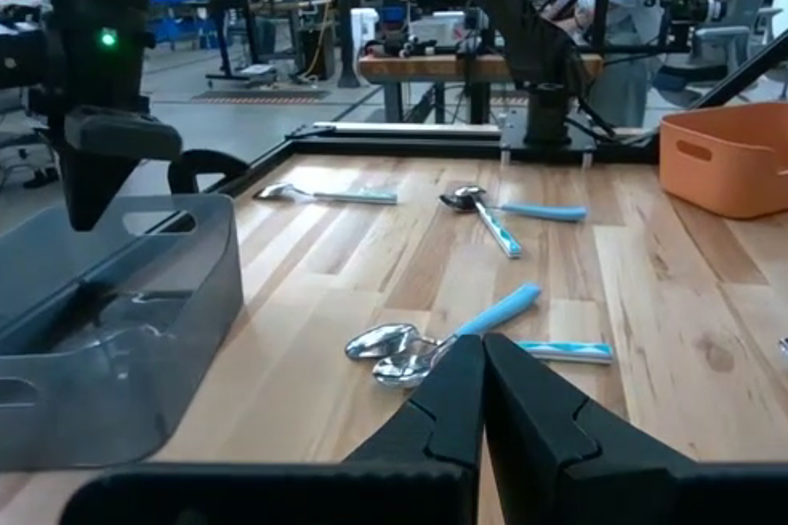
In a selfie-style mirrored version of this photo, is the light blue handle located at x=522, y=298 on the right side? No.
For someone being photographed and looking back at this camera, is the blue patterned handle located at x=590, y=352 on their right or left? Left.
